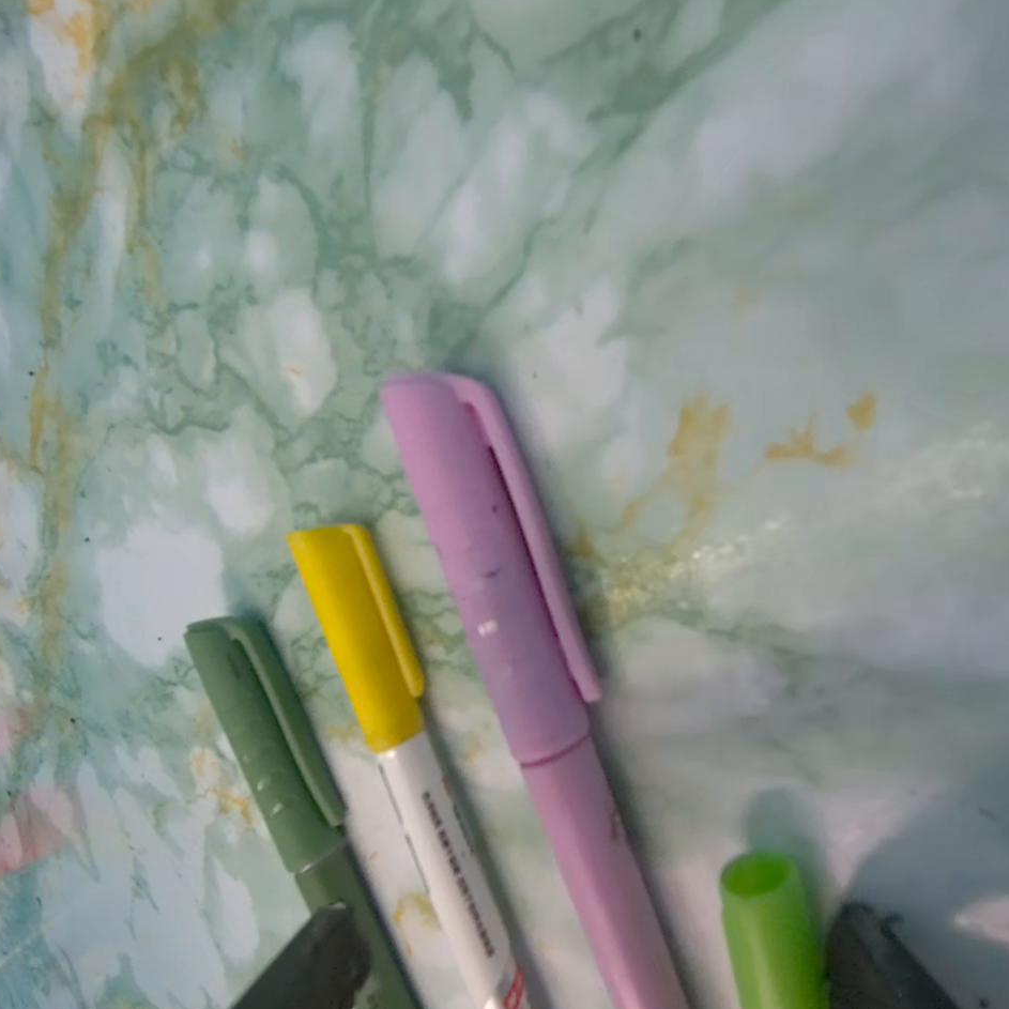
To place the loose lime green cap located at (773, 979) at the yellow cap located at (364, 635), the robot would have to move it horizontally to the left in the image.
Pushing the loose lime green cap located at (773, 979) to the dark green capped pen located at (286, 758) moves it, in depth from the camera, farther
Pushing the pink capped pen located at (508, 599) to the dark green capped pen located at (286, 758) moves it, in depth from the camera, farther
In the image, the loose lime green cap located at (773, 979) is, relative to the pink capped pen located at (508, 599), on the right.
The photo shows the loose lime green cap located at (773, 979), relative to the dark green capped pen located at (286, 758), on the right.
